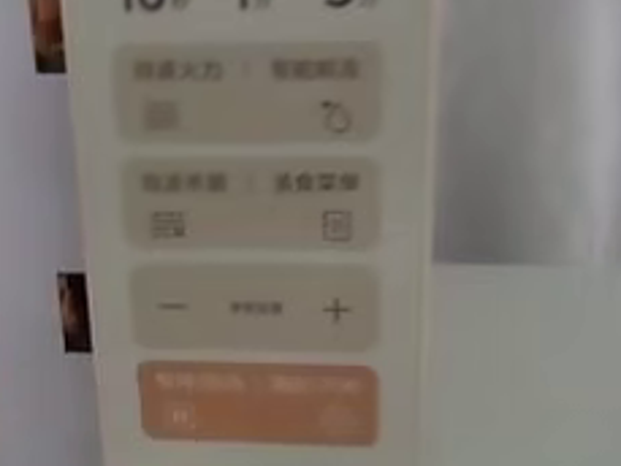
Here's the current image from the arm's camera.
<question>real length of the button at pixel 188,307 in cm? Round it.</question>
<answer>6 centimetres.</answer>
